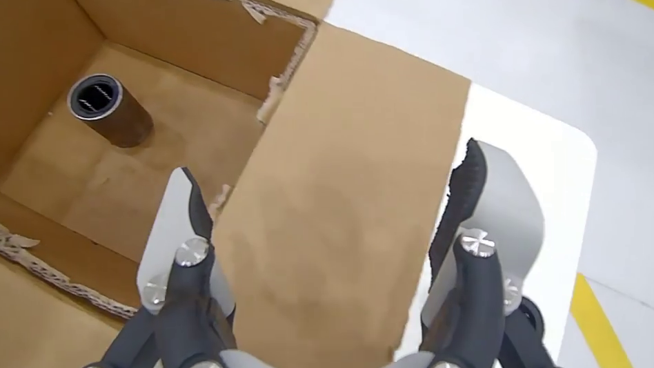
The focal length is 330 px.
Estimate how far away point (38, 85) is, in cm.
34.8
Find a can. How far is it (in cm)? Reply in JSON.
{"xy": [107, 109], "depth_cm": 30.3}
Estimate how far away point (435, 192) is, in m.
0.198
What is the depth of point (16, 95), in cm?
33.0
